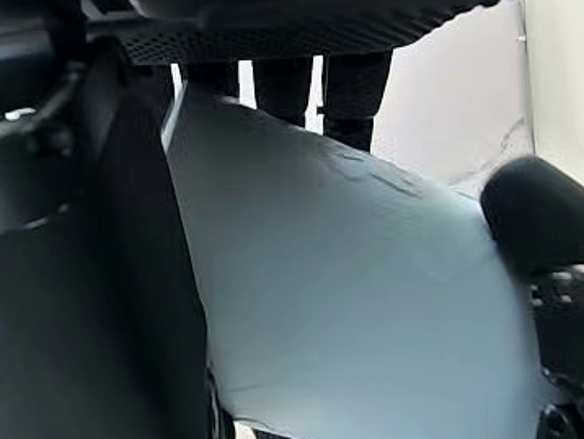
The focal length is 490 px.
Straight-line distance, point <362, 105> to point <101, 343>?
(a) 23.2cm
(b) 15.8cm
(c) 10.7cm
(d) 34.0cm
(c) 10.7cm
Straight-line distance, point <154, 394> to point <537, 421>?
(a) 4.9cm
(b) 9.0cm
(b) 9.0cm
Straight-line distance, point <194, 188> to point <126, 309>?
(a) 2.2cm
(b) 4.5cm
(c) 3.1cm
(b) 4.5cm
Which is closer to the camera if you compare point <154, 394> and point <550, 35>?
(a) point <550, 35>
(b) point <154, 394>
(b) point <154, 394>
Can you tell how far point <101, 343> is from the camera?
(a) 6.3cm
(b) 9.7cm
(a) 6.3cm
